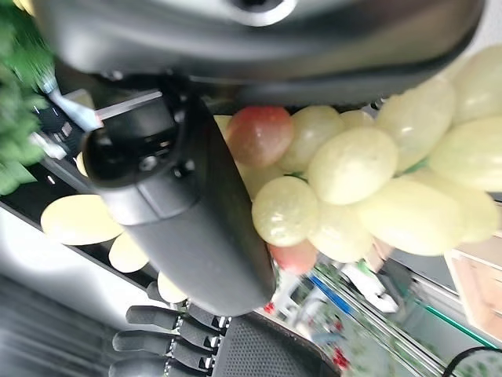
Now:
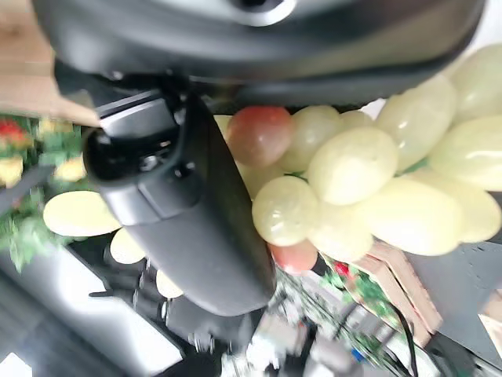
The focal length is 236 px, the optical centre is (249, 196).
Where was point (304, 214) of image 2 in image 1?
moved
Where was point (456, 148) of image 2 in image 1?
moved
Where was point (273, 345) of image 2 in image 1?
hidden
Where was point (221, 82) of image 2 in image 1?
on the gripper
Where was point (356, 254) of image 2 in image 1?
moved
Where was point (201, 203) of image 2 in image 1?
on the gripper
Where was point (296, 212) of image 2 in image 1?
moved
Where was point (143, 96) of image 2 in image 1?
moved
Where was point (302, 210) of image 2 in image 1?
moved
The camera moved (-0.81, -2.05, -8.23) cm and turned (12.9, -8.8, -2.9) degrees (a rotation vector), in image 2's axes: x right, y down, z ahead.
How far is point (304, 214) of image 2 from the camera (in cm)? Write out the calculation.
In image 1: it moved, so can't triangulate
Depth by eye ≈ 8.1 cm
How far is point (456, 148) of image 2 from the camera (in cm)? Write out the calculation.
In image 1: it moved, so can't triangulate
Depth by eye ≈ 8.1 cm
